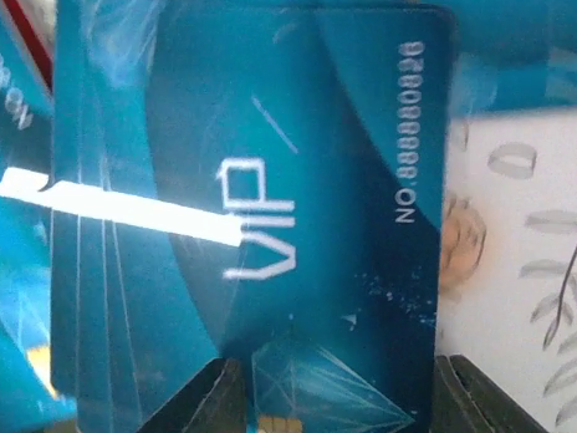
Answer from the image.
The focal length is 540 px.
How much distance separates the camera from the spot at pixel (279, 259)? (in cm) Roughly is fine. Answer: 9 centimetres
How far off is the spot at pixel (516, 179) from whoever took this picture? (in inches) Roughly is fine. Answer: 3 inches
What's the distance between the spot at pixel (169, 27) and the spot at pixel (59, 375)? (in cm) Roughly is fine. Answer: 7 centimetres
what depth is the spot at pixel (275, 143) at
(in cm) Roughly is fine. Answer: 8 centimetres
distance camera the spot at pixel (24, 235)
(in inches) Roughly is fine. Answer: 4 inches
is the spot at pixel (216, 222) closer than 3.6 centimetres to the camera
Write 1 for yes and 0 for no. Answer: 0
